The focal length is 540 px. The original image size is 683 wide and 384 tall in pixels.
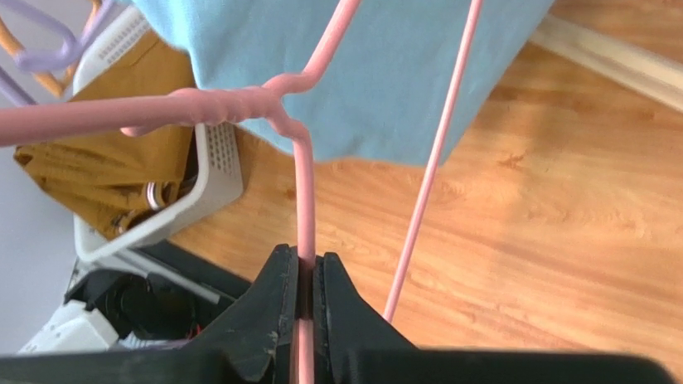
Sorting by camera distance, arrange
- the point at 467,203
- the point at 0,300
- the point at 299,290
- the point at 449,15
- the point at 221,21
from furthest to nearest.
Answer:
the point at 0,300
the point at 467,203
the point at 449,15
the point at 221,21
the point at 299,290

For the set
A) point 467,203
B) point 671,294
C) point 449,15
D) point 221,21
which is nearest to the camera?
point 221,21

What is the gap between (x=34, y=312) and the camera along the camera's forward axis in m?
0.856

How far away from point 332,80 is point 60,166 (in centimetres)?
52.4

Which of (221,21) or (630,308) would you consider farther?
(630,308)

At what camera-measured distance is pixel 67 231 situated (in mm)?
871

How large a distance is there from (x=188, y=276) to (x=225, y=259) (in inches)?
2.98

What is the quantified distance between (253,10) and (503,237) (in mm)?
328

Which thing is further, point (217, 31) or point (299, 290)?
point (217, 31)

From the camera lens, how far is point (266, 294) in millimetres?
104

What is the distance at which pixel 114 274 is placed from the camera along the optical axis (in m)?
0.592

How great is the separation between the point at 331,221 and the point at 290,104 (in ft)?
1.066

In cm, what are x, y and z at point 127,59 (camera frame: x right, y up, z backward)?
(-31.8, 19.7, -77.6)

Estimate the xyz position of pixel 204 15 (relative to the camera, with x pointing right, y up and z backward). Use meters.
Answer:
(-0.062, 0.079, -0.238)

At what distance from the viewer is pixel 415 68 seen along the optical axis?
33.0cm

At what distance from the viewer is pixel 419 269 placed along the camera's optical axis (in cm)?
52.6

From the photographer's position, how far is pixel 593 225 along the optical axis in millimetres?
448

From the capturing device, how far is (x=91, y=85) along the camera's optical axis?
2.605ft

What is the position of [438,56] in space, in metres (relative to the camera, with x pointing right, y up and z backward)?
(0.060, 0.084, -0.336)

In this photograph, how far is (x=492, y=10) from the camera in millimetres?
338

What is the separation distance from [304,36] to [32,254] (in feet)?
2.499

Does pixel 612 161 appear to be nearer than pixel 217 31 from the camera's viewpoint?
No

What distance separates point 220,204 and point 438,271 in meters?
0.305
